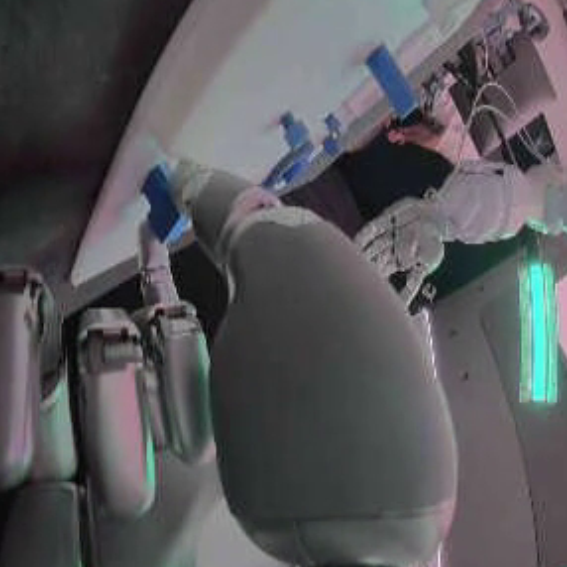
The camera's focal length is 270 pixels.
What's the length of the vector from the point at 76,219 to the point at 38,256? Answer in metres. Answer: 0.026 meters.
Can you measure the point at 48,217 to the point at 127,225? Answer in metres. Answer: 0.052 meters.
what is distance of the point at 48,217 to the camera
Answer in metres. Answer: 0.080 meters.
